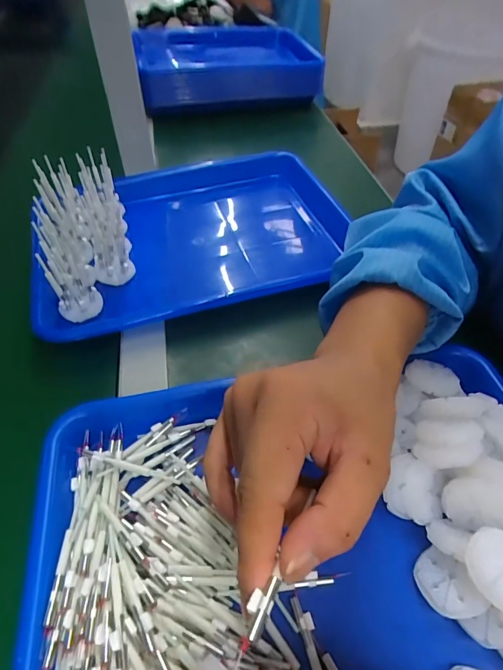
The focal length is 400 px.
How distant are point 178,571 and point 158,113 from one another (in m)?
0.649

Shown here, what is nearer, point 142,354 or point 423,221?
point 423,221

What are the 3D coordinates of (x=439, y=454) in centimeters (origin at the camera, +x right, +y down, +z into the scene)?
(11.2, 7.1, 23.9)

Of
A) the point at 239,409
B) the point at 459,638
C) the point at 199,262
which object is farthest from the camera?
the point at 199,262

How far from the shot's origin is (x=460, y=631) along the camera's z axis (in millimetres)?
219

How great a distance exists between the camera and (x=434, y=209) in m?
0.324

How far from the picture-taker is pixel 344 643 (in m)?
0.218

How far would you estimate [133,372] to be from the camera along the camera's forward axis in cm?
35.4

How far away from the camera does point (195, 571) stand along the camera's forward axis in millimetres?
227

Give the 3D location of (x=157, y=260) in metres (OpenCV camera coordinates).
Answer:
(-0.101, -0.080, 0.434)

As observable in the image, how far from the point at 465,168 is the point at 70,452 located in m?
0.363

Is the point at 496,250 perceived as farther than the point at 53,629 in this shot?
Yes

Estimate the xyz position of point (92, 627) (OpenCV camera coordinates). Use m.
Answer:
(-0.079, 0.146, 0.200)

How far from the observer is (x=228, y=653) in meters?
0.198

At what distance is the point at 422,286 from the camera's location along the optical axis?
277 mm

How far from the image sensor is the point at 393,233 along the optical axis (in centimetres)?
31.6

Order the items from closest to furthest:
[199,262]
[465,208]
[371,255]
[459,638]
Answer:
[459,638], [371,255], [465,208], [199,262]

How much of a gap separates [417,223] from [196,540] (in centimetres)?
27.4

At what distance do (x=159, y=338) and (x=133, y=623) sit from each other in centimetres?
21.6

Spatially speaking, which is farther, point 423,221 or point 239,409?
point 423,221

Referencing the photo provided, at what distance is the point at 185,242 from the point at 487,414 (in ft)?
1.099

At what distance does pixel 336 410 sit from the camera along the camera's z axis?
185 millimetres

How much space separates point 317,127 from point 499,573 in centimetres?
75.0
